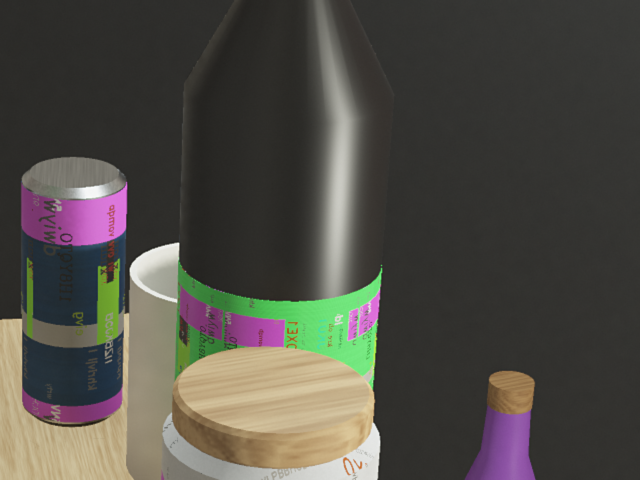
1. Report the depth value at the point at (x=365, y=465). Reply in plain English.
I'd say 73.5 cm.
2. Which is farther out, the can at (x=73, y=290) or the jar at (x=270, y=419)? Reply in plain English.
The can is the farther one.
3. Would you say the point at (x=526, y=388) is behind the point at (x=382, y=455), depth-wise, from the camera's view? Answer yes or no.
no
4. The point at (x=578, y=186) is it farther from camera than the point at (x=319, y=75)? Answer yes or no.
yes
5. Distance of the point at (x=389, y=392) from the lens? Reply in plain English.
I'd estimate 163.4 cm.
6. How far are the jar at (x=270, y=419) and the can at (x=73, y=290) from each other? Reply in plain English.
About 28.0 cm, straight-line.
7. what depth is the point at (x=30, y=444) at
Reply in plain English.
Close to 99.3 cm.
